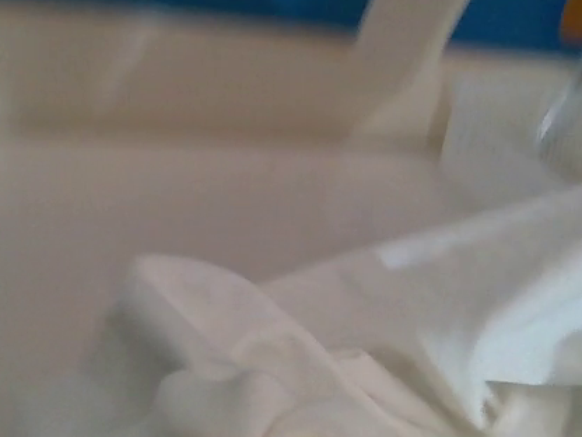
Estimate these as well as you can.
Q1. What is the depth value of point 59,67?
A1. It's roughly 50.8cm from the lens.

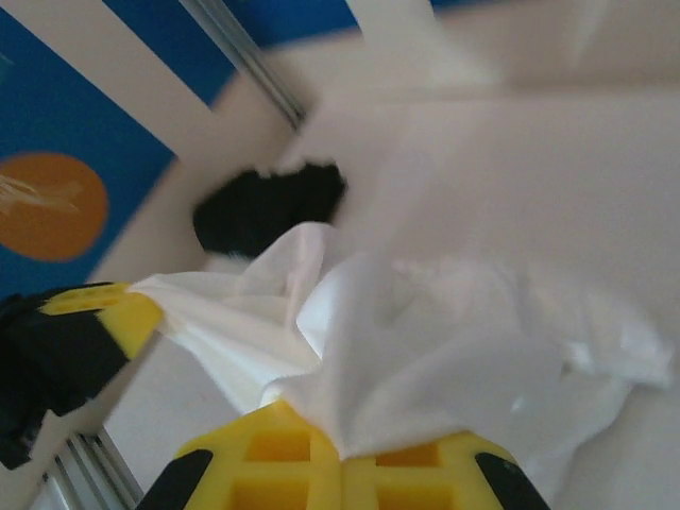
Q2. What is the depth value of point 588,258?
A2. It's roughly 40.3cm from the lens.

